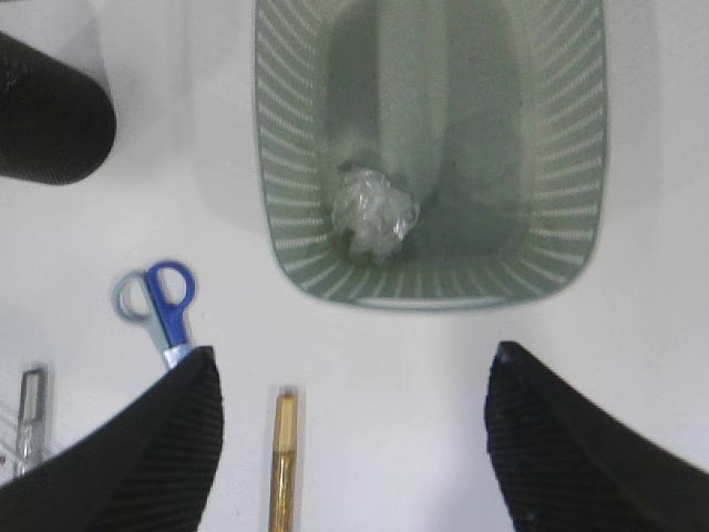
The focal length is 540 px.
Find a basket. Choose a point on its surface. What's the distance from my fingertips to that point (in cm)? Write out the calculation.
Where the fingertips would meet: pixel (351, 358), depth ≈ 12.1 cm
Basket: pixel (554, 178), depth ≈ 29.7 cm
Ahead = object depth − fingertip depth = 29.7 − 12.1 = 17.6 cm
Right of the fingertips ≈ 10.9 cm
Down from the fingertips ≈ -6.1 cm
Total distance = √(ahead² + right² + down²) = √(17.6² + 10.9² + (-6.1)²) = 21.6 cm
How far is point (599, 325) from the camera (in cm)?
32.4
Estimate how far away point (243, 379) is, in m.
0.35
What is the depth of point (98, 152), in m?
0.35
